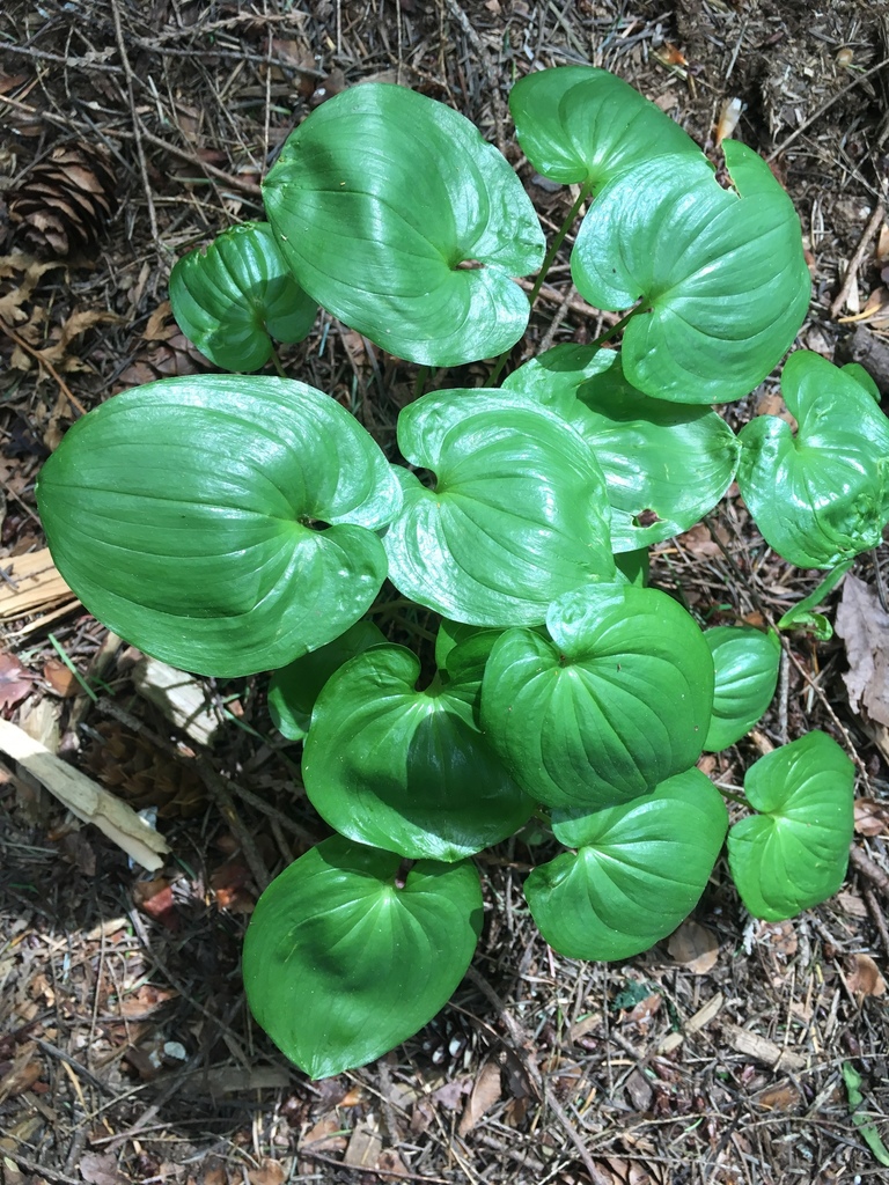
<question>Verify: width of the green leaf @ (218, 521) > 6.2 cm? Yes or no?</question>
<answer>yes</answer>
